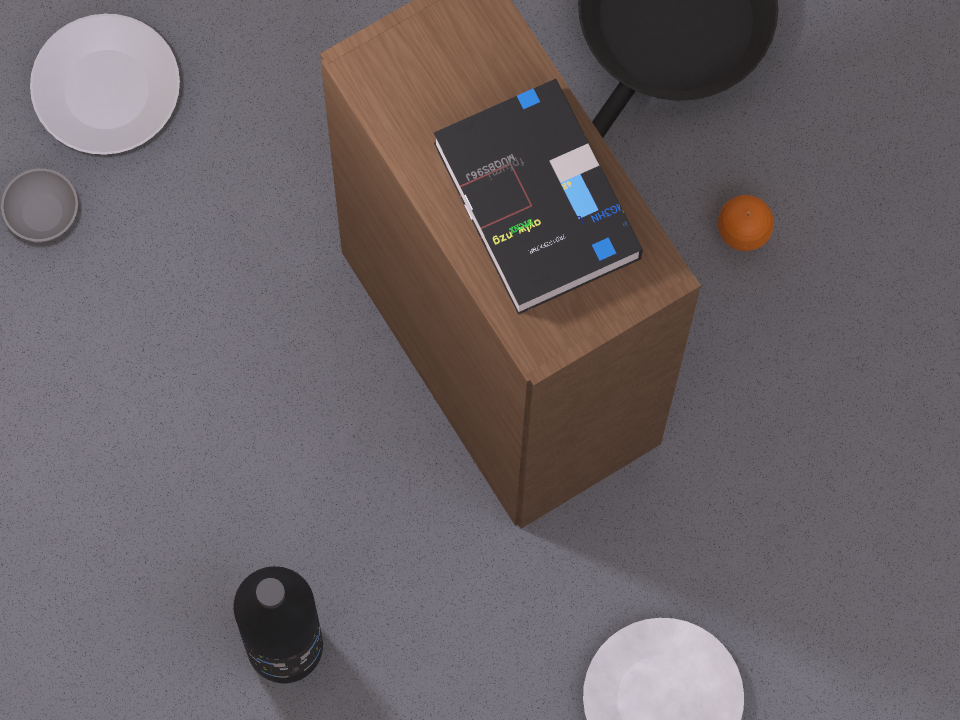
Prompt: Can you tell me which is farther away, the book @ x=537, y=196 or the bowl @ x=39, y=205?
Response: bowl

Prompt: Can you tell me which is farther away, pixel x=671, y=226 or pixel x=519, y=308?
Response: pixel x=671, y=226

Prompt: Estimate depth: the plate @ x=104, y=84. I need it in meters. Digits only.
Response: 3.96

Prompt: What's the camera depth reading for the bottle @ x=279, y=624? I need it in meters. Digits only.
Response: 3.52

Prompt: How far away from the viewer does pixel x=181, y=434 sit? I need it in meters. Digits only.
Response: 3.85

